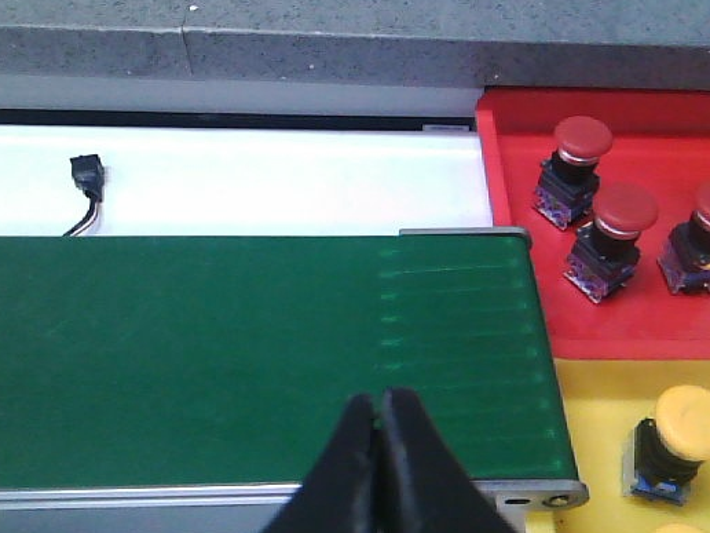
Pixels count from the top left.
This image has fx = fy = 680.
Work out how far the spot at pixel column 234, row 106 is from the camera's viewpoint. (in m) Estimated at 0.558 meters.
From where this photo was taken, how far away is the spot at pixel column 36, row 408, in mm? 331 millimeters, roughly.
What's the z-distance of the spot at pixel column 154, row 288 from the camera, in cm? Around 37.4 centimeters.
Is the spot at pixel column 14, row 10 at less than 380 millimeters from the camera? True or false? false
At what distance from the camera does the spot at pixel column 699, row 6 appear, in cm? Its depth is about 50.5 centimeters.
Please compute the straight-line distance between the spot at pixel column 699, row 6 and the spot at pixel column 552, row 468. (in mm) 387 millimeters or so.
